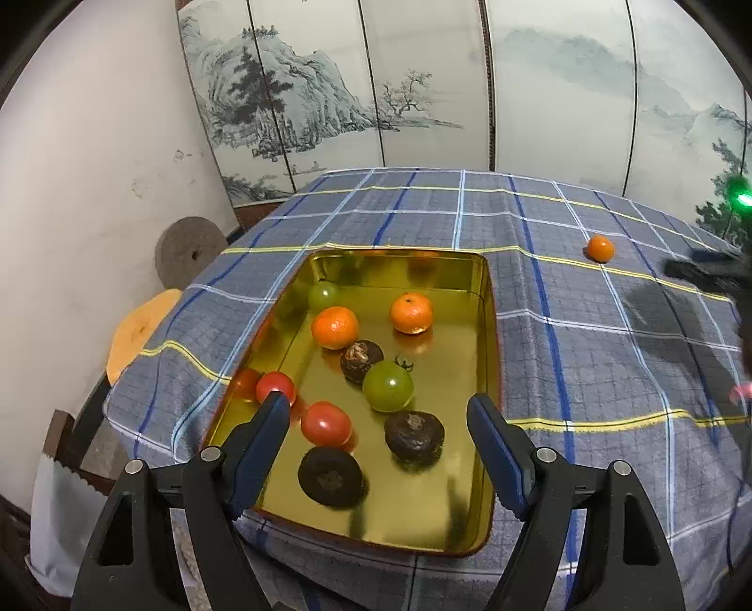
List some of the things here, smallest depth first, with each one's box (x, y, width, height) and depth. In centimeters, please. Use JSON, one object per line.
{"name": "dark brown mushroom", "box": [298, 446, 68, 63], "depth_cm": 15.1}
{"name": "gold rectangular tray", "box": [205, 249, 295, 307], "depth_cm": 15.2}
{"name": "dark brown mushroom", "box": [384, 410, 61, 56], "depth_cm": 16.3}
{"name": "red tomato", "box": [301, 401, 52, 46], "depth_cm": 17.8}
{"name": "green tomato", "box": [362, 360, 52, 52], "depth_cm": 18.8}
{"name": "red tomato", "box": [231, 368, 30, 33], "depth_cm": 19.5}
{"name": "red tomato", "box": [256, 372, 41, 34], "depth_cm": 20.4}
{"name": "dark brown mushroom", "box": [340, 340, 44, 45], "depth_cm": 21.8}
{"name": "orange round disc", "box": [311, 306, 48, 44], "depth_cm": 23.4}
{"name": "orange round disc", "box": [390, 292, 43, 43], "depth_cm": 24.0}
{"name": "green tomato", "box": [307, 281, 33, 32], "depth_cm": 26.1}
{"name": "orange round disc", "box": [586, 235, 29, 29], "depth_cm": 28.0}
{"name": "gray round disc", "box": [155, 217, 72, 73], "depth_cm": 128.9}

